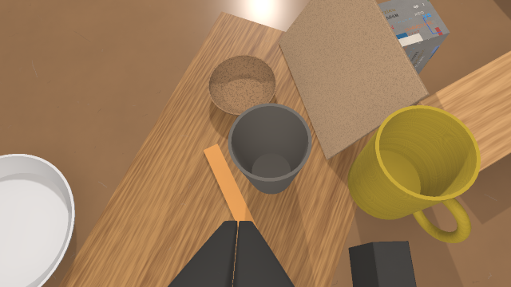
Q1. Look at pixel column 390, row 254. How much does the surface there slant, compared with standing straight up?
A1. 90°

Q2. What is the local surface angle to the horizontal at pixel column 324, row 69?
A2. 57°

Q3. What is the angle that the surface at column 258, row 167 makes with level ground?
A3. 1°

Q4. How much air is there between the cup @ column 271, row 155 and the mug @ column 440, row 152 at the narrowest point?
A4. 5 cm

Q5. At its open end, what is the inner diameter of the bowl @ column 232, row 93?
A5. 8 cm

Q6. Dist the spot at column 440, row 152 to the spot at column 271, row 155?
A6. 17 cm

